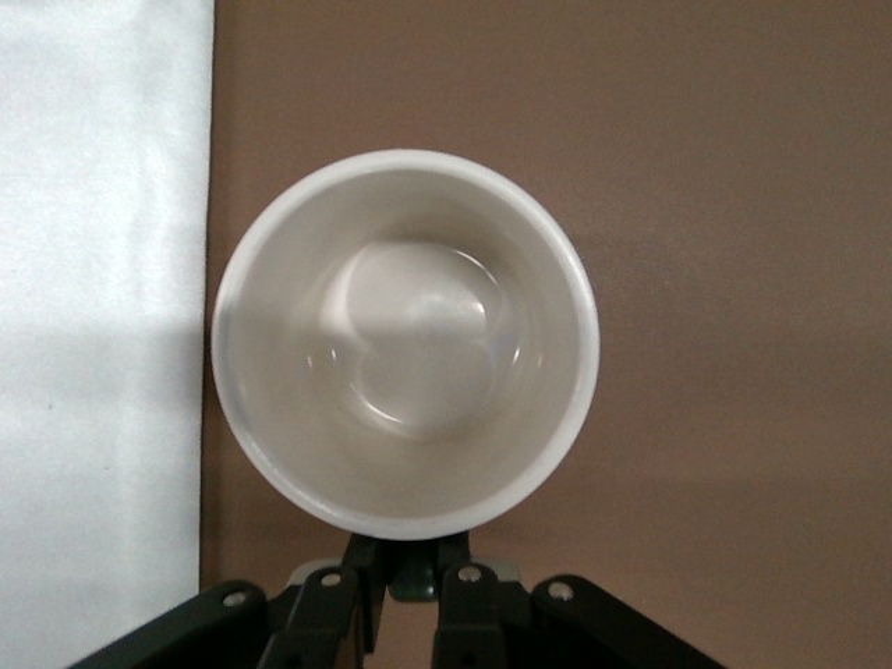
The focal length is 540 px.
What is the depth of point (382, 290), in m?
0.193
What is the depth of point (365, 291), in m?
0.193
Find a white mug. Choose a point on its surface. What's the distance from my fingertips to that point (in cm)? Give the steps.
Where the fingertips would meet: at (413, 533), depth ≈ 16.4 cm
White mug: at (407, 340), depth ≈ 19.4 cm
Ahead = object depth − fingertip depth = 19.4 − 16.4 = 3.0 cm
Right of the fingertips ≈ -0.4 cm
Down from the fingertips ≈ -5.8 cm
Distance = √(ahead² + right² + down²) = √(3.0² + (-0.4)² + (-5.8)²) = 6.5 cm
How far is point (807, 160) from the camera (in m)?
0.209
